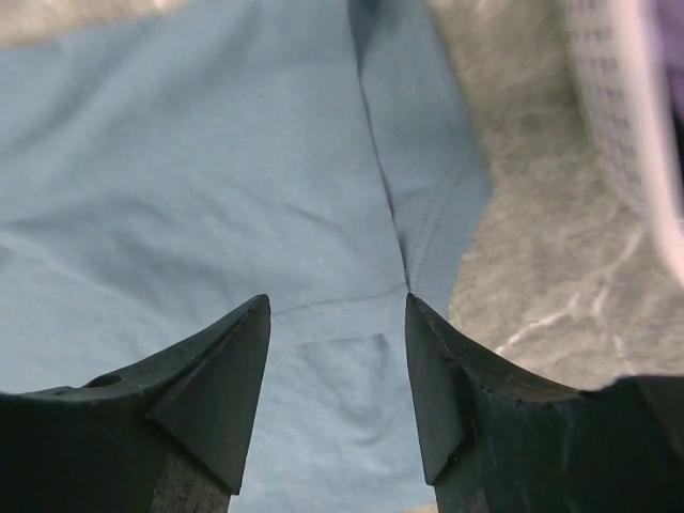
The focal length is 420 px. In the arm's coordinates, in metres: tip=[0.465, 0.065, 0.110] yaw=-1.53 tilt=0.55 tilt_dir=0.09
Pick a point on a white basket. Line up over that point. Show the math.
White basket: at (613, 50)
Going straight down, the gripper lands at: (347, 233)
Offset right in the image ≈ 0.090 m
Offset up in the image ≈ 0.084 m
Image right, in the arm's axes = (cos(yaw), sin(yaw)) = (cos(-1.53), sin(-1.53)) = (0.041, -0.999)
Image up, in the arm's axes = (-sin(yaw), cos(yaw)) = (0.999, 0.041)
Move = offset right × image right + offset up × image up = 0.090 × (0.041, -0.999) + 0.084 × (0.999, 0.041) = (0.088, -0.086) m
Goal = tip + move = (0.465, 0.065) + (0.088, -0.086) = (0.553, -0.021) m
Length of the move = √(0.088² + (-0.086)²) = 0.123 m
Lined up before moving (within 0.02 m)? 0.123 ≥ 0.02, so no
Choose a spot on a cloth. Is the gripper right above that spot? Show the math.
Cloth: at (212, 154)
Going straight down, the gripper lands at: (347, 233)
Offset right in the image ≈ -0.072 m
Offset up in the image ≈ 0.044 m
Image right, in the arm's axes = (cos(yaw), sin(yaw)) = (cos(-1.53), sin(-1.53)) = (0.041, -0.999)
Image up, in the arm's axes = (-sin(yaw), cos(yaw)) = (0.999, 0.041)
Move = offset right × image right + offset up × image up = -0.072 × (0.041, -0.999) + 0.044 × (0.999, 0.041) = (0.041, 0.074) m
Goal = tip + move = (0.465, 0.065) + (0.041, 0.074) = (0.506, 0.139) m
Length of the move = √(0.041² + 0.074²) = 0.085 m
Lined up (within 0.02 m)? 0.085 ≥ 0.02, so no
